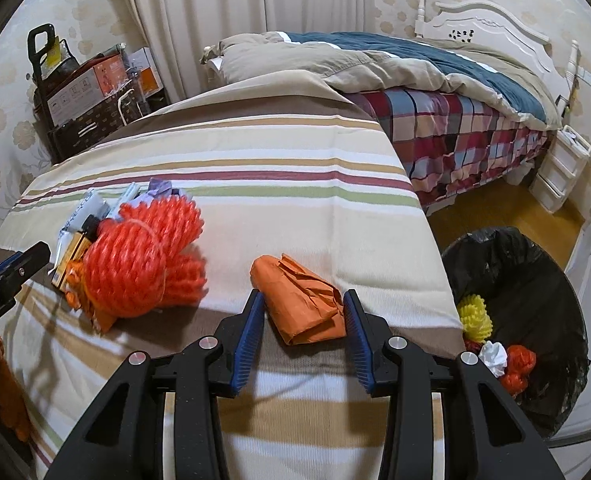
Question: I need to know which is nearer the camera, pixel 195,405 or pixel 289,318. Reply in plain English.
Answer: Depth-wise, of pixel 195,405 and pixel 289,318, the nearer is pixel 195,405.

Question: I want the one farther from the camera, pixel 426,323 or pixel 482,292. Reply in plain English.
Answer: Measured from the camera, the farther of pixel 426,323 and pixel 482,292 is pixel 482,292.

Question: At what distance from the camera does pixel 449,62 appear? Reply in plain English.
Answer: The depth of pixel 449,62 is 43 cm.

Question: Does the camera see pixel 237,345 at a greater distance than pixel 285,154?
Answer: No.

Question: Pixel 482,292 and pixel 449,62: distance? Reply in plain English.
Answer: The actual distance between pixel 482,292 and pixel 449,62 is close to 61 cm.

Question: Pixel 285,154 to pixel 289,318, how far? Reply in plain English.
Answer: distance from pixel 285,154 to pixel 289,318 is roughly 16 cm

